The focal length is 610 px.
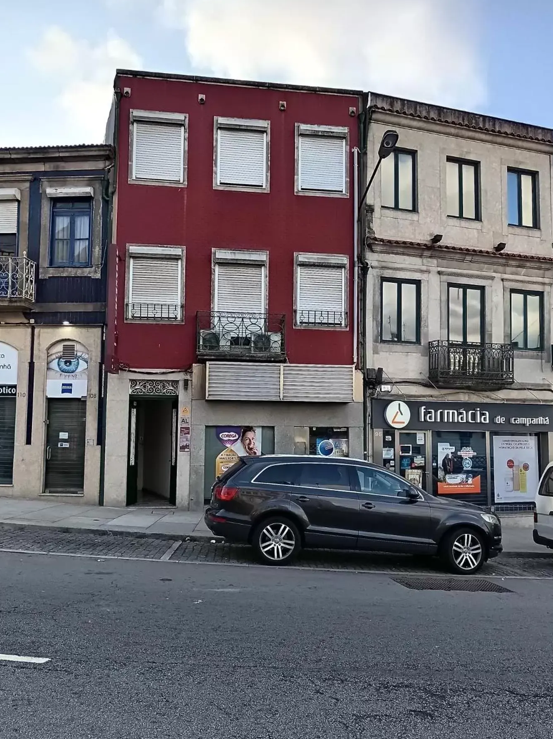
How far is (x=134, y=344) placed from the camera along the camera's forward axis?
608 inches

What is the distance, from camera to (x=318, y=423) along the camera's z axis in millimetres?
15894

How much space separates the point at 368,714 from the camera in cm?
396

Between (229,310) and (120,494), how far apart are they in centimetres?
544

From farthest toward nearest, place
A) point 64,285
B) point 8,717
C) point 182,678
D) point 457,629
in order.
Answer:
point 64,285 > point 457,629 > point 182,678 > point 8,717

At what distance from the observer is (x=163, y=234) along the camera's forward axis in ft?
51.8

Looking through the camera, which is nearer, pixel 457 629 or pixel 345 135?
pixel 457 629

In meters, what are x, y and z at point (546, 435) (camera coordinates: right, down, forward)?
(7.86, 1.92, 17.90)

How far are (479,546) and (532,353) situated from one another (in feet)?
32.7

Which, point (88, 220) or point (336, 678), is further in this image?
point (88, 220)

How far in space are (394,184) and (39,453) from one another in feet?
39.9

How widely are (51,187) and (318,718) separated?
15.5 m

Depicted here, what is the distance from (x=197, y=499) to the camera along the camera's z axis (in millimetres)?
15182

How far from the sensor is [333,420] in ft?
52.4

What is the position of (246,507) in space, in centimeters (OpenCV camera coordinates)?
(-48, 218, 951)

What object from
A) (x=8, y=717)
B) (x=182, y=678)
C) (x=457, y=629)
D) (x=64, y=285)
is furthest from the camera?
(x=64, y=285)

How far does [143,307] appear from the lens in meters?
15.6

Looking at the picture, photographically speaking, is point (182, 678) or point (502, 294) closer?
point (182, 678)

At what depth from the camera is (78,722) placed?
12.0 feet

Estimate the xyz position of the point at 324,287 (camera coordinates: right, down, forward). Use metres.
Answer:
(1.29, -2.20, 16.47)

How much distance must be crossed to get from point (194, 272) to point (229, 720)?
514 inches

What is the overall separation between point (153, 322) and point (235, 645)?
37.0ft

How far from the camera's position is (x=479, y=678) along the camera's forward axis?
475 centimetres
